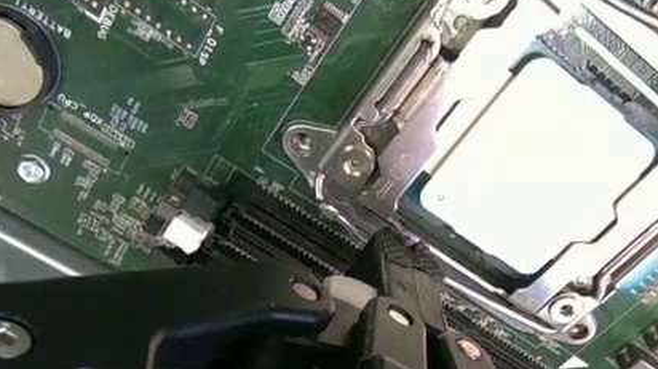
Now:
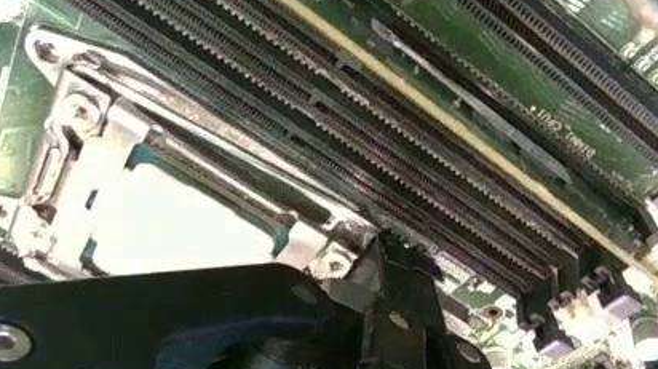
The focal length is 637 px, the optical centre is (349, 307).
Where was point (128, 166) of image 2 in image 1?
[514, 66]
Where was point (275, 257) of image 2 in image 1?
[643, 177]
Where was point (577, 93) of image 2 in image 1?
out of view
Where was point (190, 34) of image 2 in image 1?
out of view
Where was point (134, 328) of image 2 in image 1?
on the gripper
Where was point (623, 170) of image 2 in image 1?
out of view
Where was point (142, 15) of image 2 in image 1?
out of view
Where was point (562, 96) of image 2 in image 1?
out of view
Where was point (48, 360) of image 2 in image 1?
on the gripper
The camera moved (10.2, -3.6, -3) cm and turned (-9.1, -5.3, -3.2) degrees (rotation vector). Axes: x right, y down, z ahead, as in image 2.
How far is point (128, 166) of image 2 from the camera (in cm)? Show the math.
Same point in image 1: (514, 66)
Lens distortion: small
Corrected for the turn = (514, 66) rotated by (9.1, 5.3, 3.2) degrees = (612, -55)
Parallax in x = 612 - 128 = 484 px
Pixels from centre = 612 - 349 = 263 px
Depth = (focal length × move right - pixels from centre × move ahead) / parallax = (637 × 10.2 - 263 × (-3)) / 484 = (6497.4 - (-789)) / 484 = 7286.4 / 484 = 15.1 cm
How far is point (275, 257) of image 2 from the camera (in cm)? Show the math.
Same point in image 1: (643, 177)
Lens distortion: small
Corrected for the turn = (643, 177) rotated by (9.1, 5.3, 3.2) degrees = (745, 78)
Parallax in x = 745 - 275 = 470 px
Pixels from centre = 745 - 349 = 396 px
Depth = (focal length × move right - pixels from centre × move ahead) / parallax = (637 × 10.2 - 396 × (-3)) / 470 = (6497.4 - (-1188)) / 470 = 7685.4 / 470 = 16.4 cm
